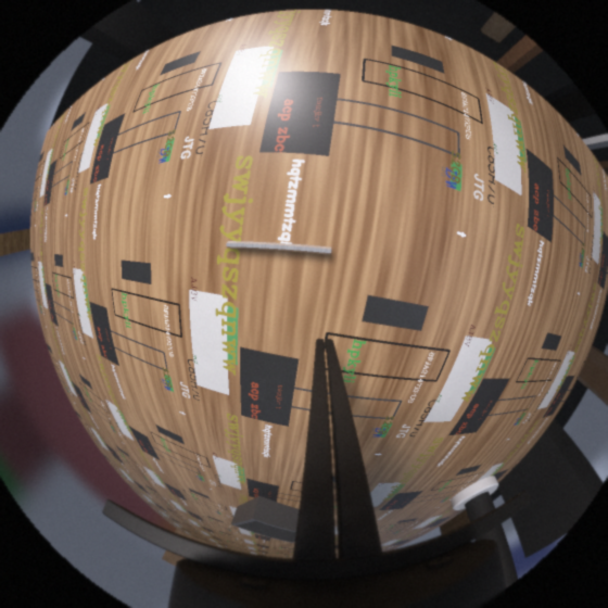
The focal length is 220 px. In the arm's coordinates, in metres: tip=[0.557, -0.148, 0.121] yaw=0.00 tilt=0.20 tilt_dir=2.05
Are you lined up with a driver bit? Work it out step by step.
Driver bit: at (279, 247)
Going straight down, the gripper lands at: (325, 325)
Error right in the picture ≈ -0.027 m
Error up in the picture ≈ 0.046 m
Picture right, in the arm's axes = (cos(yaw), sin(yaw)) = (cos(0.00), sin(0.00)) = (1.000, 0.000)
Picture up, in the arm's axes = (-sin(yaw), cos(yaw)) = (0.000, 1.000)
Move = error right × picture right + error up × picture up = -0.027 × (1.000, 0.000) + 0.046 × (0.000, 1.000) = (-0.027, 0.046) m
Target = tip + move = (0.557, -0.148) + (-0.027, 0.046) = (0.530, -0.102) m
Length of the move = √((-0.027)² + 0.046²) = 0.053 m
Lined up (within 0.02 m)? 0.053 ≥ 0.02, so no
